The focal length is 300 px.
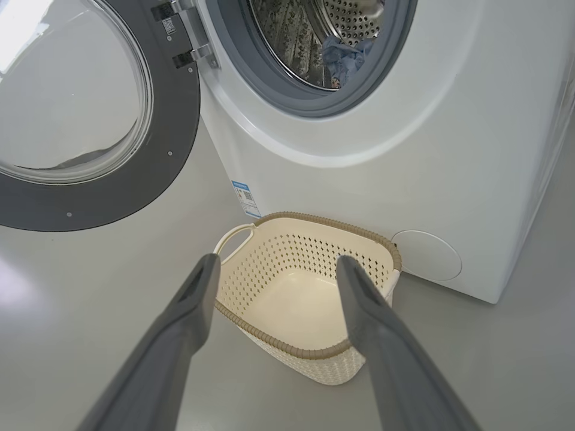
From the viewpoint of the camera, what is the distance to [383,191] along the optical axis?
424mm

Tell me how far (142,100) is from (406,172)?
0.408m

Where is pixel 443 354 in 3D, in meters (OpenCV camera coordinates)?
(0.216, 0.192, 0.415)

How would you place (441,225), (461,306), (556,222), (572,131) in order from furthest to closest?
(572,131) > (556,222) > (461,306) > (441,225)

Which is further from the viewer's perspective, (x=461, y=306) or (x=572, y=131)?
(x=572, y=131)

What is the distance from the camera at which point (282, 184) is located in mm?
577

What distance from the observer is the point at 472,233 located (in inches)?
14.74

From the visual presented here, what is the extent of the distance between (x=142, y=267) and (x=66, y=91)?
0.498 metres

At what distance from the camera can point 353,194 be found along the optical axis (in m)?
0.468

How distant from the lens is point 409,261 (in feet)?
1.585

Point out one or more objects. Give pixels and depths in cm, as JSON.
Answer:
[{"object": "drum", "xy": [299, 36], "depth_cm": 53.3}, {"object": "clothes", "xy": [344, 57], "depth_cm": 52.1}]

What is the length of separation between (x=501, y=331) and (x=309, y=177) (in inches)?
14.15

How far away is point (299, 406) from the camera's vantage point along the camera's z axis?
408 mm

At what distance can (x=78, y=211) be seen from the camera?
0.462m

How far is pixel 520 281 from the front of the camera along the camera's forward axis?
18.53 inches

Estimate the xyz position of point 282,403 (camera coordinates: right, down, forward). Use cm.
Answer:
(-0.7, 26.9, 41.7)

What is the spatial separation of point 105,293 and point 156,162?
43.3cm

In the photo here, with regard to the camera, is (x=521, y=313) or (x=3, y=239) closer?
(x=521, y=313)
